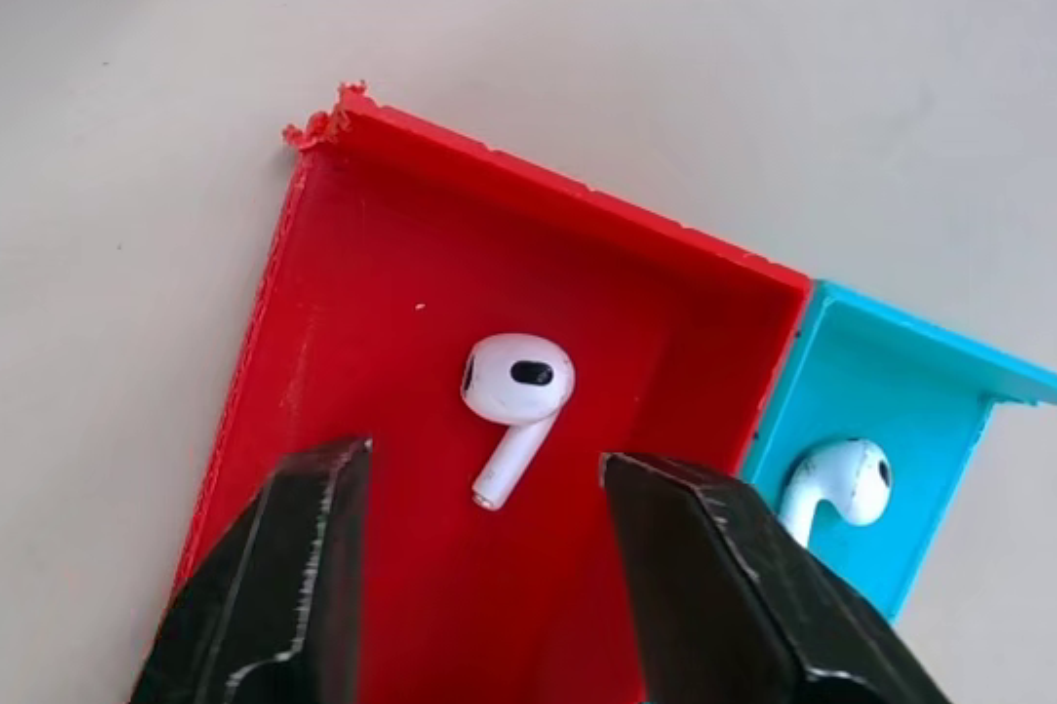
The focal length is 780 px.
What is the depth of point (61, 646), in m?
0.129
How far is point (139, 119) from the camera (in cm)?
11.4
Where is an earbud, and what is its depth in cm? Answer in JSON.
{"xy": [506, 398], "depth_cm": 12.3}
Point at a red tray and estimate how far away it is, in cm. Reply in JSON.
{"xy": [346, 307], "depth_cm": 12.4}
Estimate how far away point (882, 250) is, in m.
0.142
